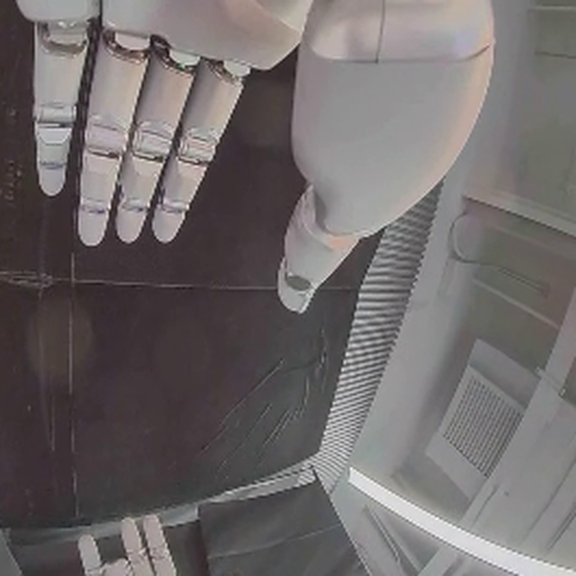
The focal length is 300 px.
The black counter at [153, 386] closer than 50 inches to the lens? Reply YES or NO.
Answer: YES
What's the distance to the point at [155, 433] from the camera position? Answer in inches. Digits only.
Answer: 31.1
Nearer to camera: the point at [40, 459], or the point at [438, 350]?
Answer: point at [40, 459]
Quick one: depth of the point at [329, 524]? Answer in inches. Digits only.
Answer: 42.3
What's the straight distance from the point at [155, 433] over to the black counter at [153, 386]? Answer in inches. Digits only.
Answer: 5.6
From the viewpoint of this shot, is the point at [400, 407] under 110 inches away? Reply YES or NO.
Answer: YES
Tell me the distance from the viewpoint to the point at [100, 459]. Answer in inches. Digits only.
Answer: 28.2
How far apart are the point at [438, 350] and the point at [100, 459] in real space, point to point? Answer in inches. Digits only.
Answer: 66.0
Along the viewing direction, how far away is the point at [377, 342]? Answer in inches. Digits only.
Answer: 52.7
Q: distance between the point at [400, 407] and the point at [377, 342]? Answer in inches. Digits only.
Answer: 25.0
